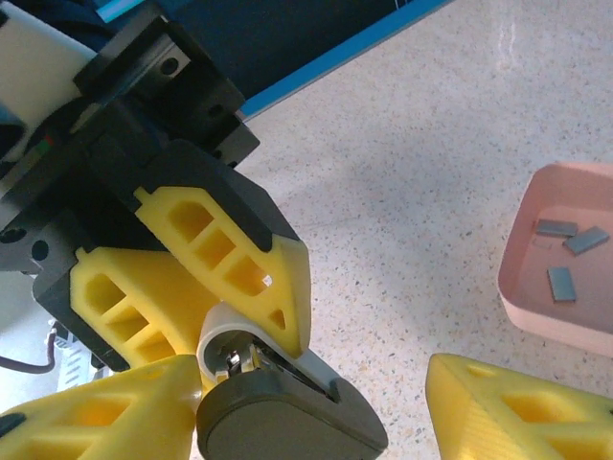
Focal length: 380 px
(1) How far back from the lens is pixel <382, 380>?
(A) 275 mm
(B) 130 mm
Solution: A
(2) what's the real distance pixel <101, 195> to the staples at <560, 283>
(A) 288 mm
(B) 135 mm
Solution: A
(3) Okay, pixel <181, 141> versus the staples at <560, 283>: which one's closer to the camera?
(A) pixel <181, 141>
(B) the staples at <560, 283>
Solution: A
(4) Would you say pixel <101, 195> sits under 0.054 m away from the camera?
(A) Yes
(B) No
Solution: B
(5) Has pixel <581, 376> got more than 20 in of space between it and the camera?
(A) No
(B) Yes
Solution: A
